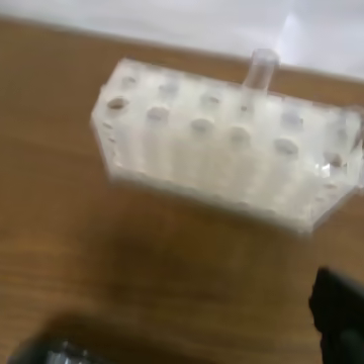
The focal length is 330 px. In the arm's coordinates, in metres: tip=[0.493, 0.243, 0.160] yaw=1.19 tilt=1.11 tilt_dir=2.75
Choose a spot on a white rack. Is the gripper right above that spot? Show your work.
White rack: at (222, 152)
Where the gripper would land: (164, 336)
Error right in the image ≈ 0.039 m
Error up in the image ≈ 0.107 m
Image right, in the arm's axes = (cos(yaw), sin(yaw)) = (cos(1.19), sin(1.19)) = (0.372, 0.928)
Image up, in the arm's axes = (-sin(yaw), cos(yaw)) = (-0.928, 0.372)
Move = error right × image right + error up × image up = 0.039 × (0.372, 0.928) + 0.107 × (-0.928, 0.372) = (-0.085, 0.076) m
Goal = tip + move = (0.493, 0.243) + (-0.085, 0.076) = (0.408, 0.319) m
Distance to move = √((-0.085)² + 0.076²) = 0.114 m
Lined up (within 0.02 m)? 0.114 ≥ 0.02, so no
